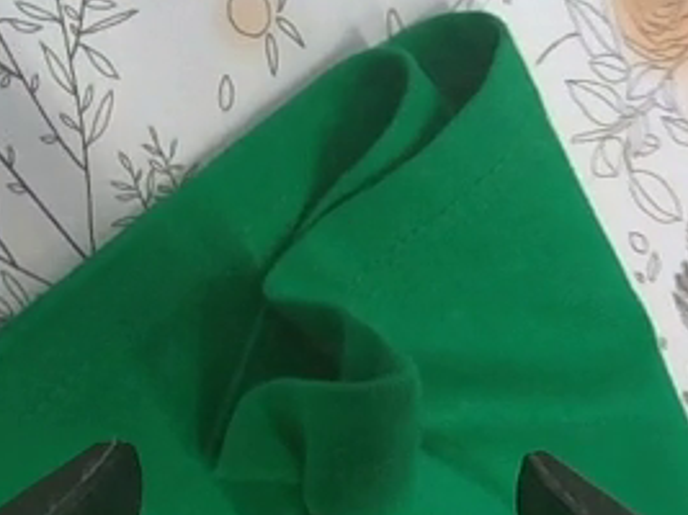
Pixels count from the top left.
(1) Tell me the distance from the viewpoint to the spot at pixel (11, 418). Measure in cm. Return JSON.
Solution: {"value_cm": 17.1}
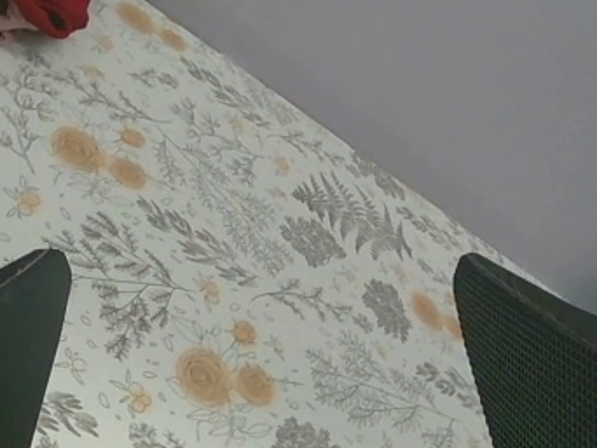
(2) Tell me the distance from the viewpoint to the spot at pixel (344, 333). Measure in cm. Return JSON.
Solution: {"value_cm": 55.4}
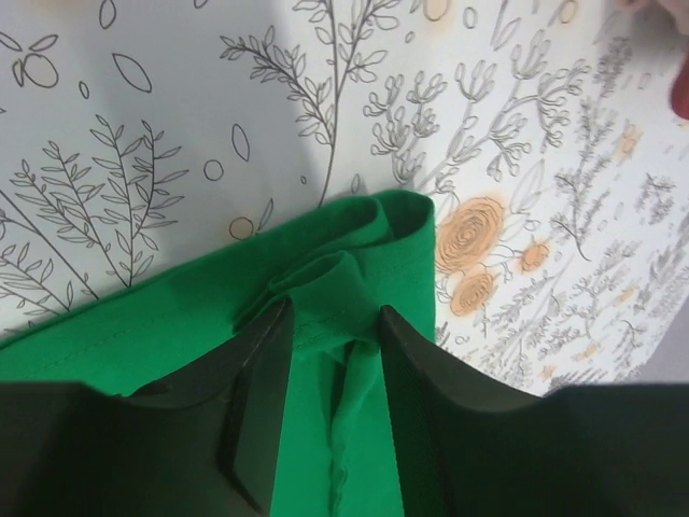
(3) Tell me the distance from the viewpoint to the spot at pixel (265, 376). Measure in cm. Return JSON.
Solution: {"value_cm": 10.1}
